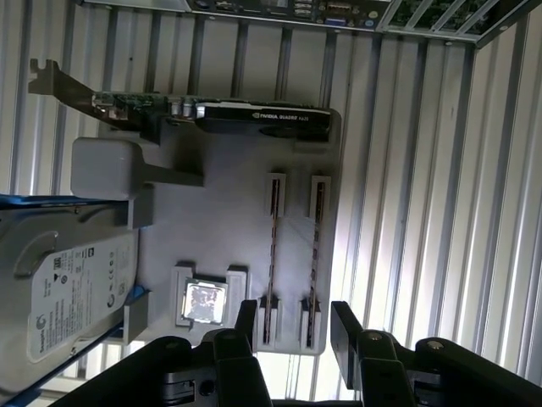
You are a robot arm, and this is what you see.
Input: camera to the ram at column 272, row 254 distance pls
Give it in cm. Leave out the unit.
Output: 28.7
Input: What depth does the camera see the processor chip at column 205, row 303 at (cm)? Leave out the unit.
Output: 28.5
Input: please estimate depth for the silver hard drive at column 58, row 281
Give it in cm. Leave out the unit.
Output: 19.7
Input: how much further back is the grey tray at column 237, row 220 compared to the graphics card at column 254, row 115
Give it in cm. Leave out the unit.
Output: 7.3
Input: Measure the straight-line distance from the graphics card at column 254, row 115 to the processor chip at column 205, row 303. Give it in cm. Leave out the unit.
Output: 16.3
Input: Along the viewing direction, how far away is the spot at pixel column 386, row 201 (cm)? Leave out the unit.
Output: 29.2
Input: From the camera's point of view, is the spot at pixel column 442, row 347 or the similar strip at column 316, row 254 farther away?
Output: similar strip at column 316, row 254
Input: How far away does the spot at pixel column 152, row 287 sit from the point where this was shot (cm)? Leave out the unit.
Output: 29.5
